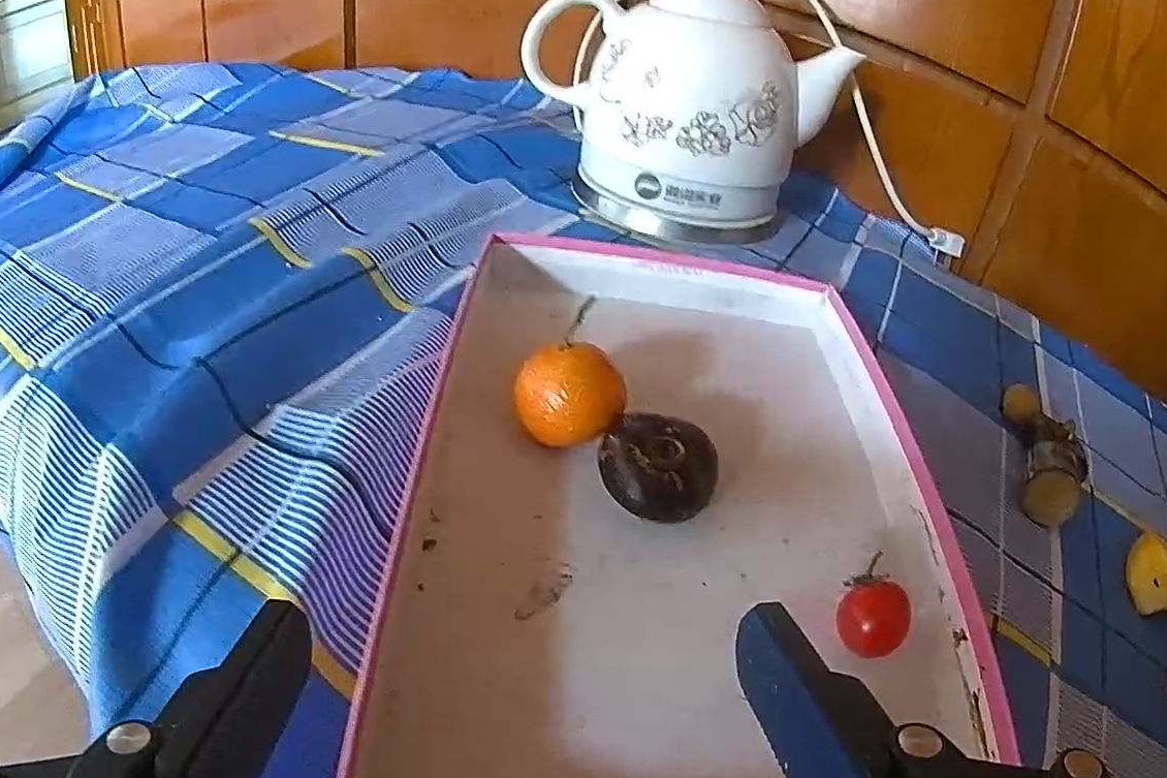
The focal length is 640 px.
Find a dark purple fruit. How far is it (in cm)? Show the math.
Pixel: (656, 477)
Edge pixels: (597, 453), (717, 483)
Apparent size = √((717 − 597)² + (483 − 453)²) = 124 px
True size ≈ 4.3 cm
Distance = focal length × true size / apparent size = 640 × 4.3 / 124 = 22.2 cm
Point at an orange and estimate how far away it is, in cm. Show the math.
Pixel: (568, 395)
Edge pixels: (518, 420), (616, 367)
Apparent size = √((616 − 518)² + (420 − 367)²) = 111 px
True size ≈ 4.0 cm
Distance = focal length × true size / apparent size = 640 × 4.0 / 111 = 23.1 cm
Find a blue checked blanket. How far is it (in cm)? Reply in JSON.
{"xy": [196, 291], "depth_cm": 29.9}
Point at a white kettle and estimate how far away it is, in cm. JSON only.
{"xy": [682, 116], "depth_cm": 34.1}
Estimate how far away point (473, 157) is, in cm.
44.4
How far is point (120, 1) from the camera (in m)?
0.890
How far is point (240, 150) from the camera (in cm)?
48.4
